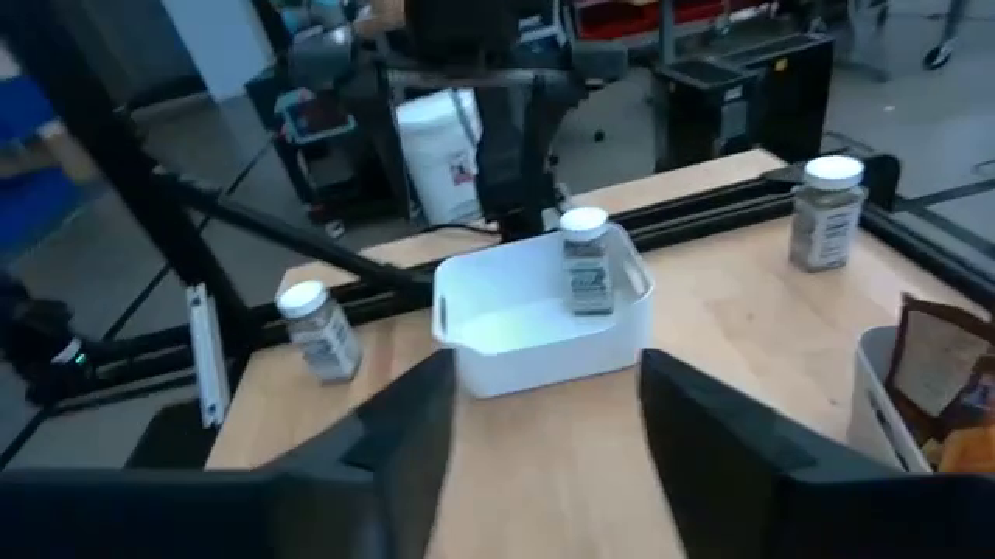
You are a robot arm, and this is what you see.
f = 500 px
- camera depth of the white-capped jar at pixel (586, 263): 49cm.
- the white-capped jar at pixel (586, 263) L/R: Right.
